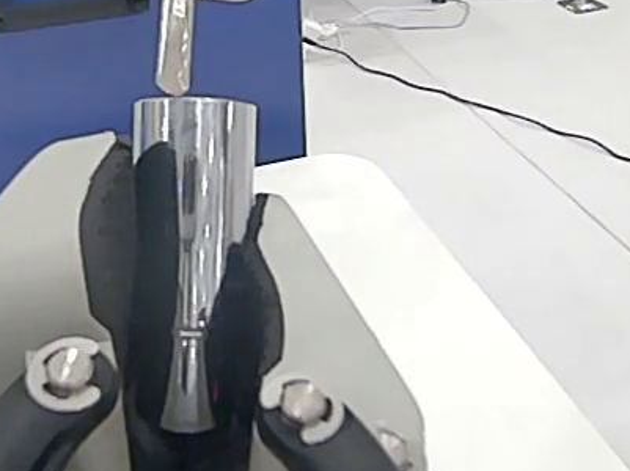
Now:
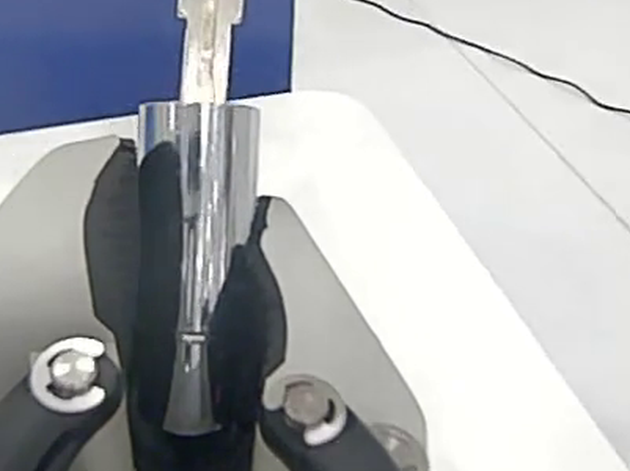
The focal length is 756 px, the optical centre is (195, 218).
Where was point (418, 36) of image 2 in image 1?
[434, 103]
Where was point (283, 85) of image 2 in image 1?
[299, 151]
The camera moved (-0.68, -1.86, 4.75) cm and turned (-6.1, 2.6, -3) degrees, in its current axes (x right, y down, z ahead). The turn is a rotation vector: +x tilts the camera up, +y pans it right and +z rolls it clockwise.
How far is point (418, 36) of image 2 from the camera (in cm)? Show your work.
Same point in image 1: (434, 103)
Lens distortion: small
Without the rotation = (434, 103) rotated by (6.1, -2.6, 3) degrees = (409, 33)
Parallax in x = 409 - 418 = -9 px, too small to triangulate
Estimated depth ≈ 198.6 cm
